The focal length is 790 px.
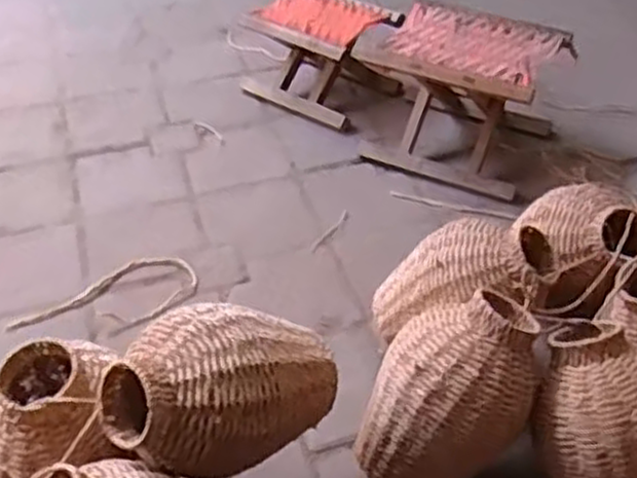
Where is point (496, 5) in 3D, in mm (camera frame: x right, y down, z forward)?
(500, -652, 2184)

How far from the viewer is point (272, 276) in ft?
4.369

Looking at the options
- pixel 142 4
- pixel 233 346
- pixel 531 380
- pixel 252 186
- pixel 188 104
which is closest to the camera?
pixel 233 346

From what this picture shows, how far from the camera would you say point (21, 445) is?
80.3 cm

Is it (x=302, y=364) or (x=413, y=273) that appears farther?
(x=413, y=273)

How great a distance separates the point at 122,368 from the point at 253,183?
31.47 inches

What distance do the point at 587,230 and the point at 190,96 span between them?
1.039 meters

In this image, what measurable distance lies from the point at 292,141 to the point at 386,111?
25.7 centimetres

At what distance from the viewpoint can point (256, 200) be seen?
1.503 m

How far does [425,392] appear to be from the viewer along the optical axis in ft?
2.814

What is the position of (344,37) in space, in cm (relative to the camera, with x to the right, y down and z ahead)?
(5.5, -41.1, 161.3)

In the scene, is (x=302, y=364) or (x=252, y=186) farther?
(x=252, y=186)

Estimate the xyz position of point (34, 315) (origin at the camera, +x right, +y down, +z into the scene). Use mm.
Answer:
(-453, 122, 1280)

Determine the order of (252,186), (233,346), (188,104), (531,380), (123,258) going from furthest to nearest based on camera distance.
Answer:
(188,104), (252,186), (123,258), (531,380), (233,346)

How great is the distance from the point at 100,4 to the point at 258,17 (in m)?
0.899

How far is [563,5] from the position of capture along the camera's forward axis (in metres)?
2.179

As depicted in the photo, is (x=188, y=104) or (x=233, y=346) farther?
(x=188, y=104)

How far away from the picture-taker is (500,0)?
2208mm

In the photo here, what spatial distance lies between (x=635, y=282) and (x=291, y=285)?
550 mm

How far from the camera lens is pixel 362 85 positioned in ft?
5.950

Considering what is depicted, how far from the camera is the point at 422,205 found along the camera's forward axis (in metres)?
1.454

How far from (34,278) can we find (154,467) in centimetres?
65.0

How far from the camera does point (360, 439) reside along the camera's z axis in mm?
941
